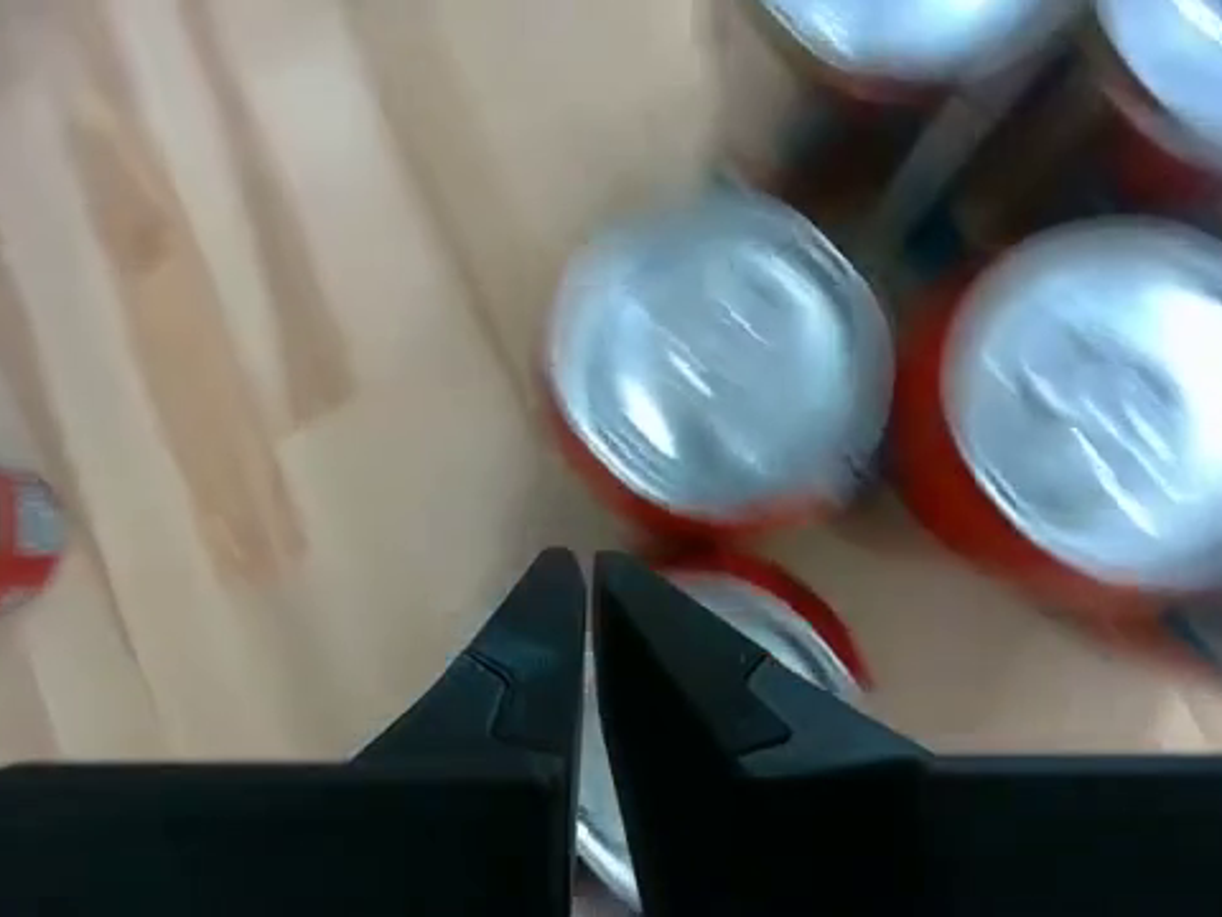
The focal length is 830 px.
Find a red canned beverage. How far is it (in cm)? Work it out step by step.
Pixel: (1118, 434)
Endpoints: (1116, 220), (1116, 607)
Size in pixels = 607 - 220 = 387 px
Actual size: about 6.4 cm
Depth = focal length * actual size / size in pixels = 830 * 6.4 / 387 = 13.7 cm
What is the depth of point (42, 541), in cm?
32.9
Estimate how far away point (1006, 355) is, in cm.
13.6
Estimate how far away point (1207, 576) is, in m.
0.129
